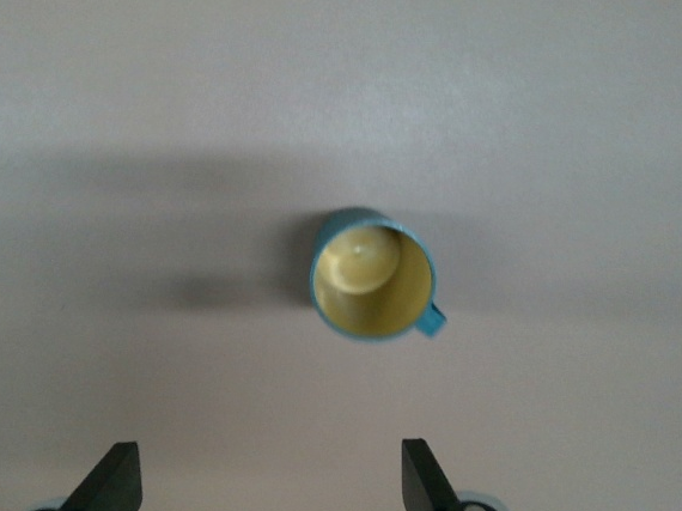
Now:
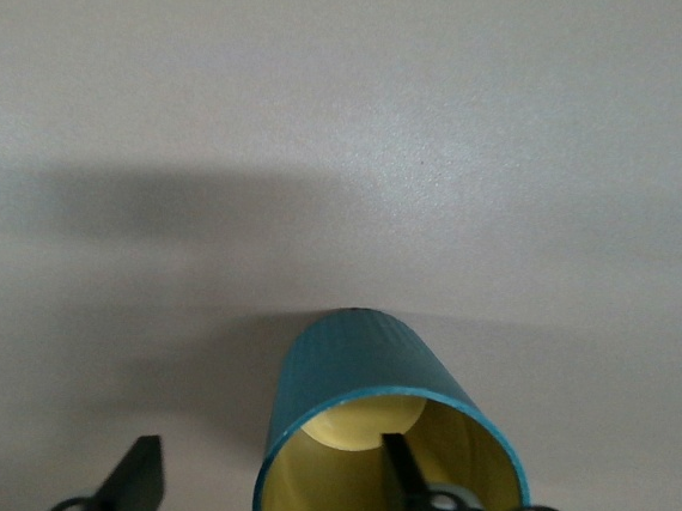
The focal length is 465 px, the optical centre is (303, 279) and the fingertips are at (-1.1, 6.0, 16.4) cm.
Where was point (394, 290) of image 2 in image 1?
[378, 195]
